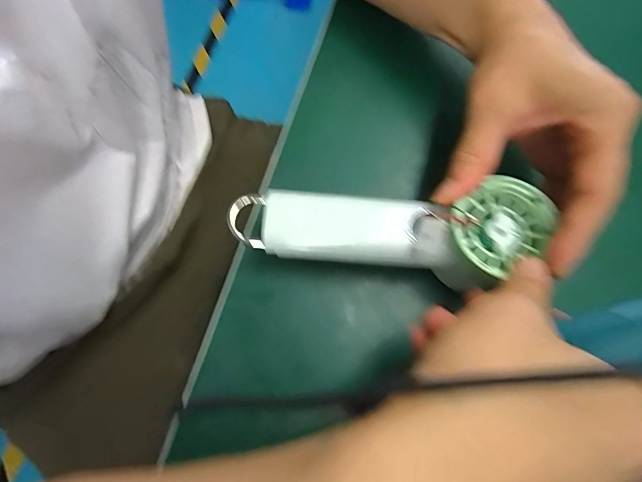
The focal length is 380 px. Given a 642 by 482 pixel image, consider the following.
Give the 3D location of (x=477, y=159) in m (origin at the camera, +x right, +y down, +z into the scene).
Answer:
(0.092, -0.047, 0.222)

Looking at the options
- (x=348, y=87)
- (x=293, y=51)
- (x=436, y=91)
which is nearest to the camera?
(x=436, y=91)

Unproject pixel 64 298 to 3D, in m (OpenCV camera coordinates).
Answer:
(-0.184, 0.041, 0.277)

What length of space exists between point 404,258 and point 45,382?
0.351m

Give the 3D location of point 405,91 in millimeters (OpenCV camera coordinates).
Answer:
(76, -134, 343)

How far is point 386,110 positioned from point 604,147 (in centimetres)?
20.0

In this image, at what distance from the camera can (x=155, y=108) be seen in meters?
0.321

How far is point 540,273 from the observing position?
20.4cm

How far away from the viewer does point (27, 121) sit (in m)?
0.218

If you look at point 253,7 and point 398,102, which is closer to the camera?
point 398,102

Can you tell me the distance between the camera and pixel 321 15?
130.9 centimetres

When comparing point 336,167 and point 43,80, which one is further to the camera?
point 336,167

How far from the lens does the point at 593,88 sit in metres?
0.201

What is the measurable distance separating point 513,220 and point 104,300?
322 mm

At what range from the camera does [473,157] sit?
222 mm

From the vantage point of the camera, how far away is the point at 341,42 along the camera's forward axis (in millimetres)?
353

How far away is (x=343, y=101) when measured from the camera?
0.375 m

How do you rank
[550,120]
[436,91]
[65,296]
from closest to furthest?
[550,120] < [65,296] < [436,91]

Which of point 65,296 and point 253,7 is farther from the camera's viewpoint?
point 253,7

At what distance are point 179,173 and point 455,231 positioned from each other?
0.317 meters

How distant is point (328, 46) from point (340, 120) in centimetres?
6.7

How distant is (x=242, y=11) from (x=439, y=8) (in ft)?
4.207

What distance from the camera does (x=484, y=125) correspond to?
219mm
